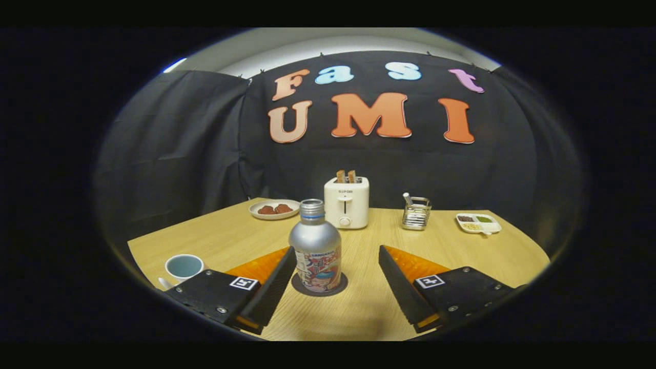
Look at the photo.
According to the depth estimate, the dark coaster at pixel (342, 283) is 10.4 inches from the camera.
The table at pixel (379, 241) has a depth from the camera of 17.1 inches.
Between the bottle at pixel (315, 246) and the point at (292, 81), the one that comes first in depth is the bottle at pixel (315, 246).
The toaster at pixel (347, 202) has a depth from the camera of 19.2 inches.
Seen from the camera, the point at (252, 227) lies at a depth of 19.4 inches.
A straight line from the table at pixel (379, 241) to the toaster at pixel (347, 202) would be 6.2 inches long.
